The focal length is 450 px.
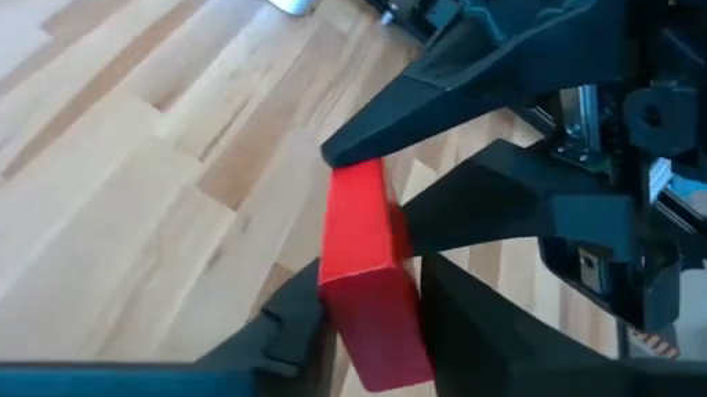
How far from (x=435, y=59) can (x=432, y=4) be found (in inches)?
19.84

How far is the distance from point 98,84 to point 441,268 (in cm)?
34.7

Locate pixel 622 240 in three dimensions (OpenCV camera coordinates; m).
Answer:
(0.082, 0.013, 0.138)

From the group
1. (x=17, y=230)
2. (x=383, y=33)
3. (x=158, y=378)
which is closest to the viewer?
(x=158, y=378)

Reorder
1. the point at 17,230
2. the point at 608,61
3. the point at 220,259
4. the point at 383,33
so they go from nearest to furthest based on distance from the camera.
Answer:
the point at 608,61, the point at 17,230, the point at 220,259, the point at 383,33

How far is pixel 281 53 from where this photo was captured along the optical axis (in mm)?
467

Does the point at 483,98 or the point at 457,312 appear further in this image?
the point at 483,98

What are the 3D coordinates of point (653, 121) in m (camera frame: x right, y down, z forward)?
(0.085, -0.022, 0.128)

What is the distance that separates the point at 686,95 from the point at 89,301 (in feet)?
1.024

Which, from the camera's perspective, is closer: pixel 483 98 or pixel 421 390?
pixel 483 98

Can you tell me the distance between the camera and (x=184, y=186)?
0.342m

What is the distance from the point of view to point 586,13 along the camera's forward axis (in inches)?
4.56

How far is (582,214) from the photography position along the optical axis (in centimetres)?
14.0

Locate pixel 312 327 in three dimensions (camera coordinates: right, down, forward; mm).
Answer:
(-6, 20, 69)

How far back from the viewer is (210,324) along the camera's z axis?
0.306m

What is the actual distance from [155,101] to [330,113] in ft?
0.563

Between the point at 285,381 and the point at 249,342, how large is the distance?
0.048 feet

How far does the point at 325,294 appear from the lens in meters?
0.082

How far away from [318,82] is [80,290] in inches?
11.90

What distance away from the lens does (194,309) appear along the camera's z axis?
0.305 meters

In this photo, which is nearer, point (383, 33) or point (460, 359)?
point (460, 359)

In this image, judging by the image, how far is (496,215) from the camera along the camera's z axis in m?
0.145

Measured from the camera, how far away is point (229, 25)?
448 millimetres
